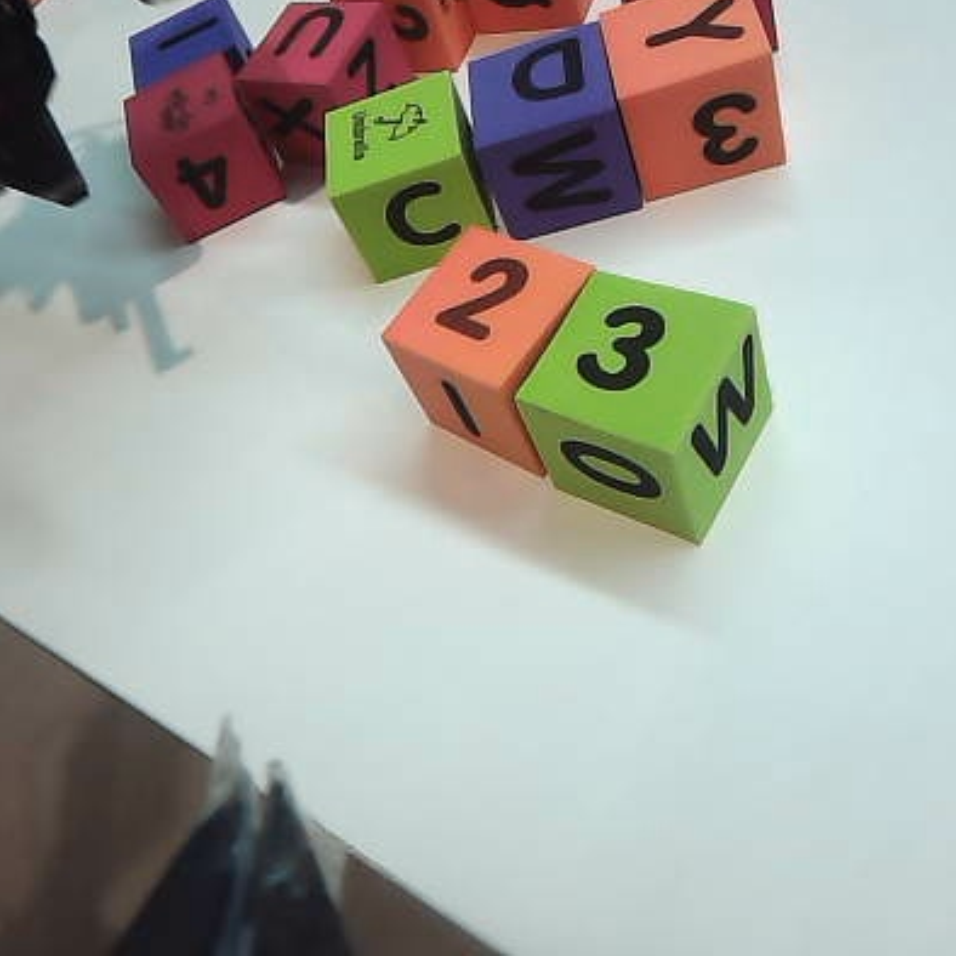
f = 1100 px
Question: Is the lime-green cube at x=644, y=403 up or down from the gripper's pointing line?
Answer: Down.

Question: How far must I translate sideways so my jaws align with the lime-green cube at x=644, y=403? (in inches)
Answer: Right: 3.2 inches.

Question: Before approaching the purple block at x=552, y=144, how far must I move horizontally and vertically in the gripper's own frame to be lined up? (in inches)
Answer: Right: 2.7 inches and down: 2.0 inches.

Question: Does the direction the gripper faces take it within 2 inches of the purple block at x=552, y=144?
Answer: No.

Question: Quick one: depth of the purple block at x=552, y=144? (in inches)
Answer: 15.0 inches.

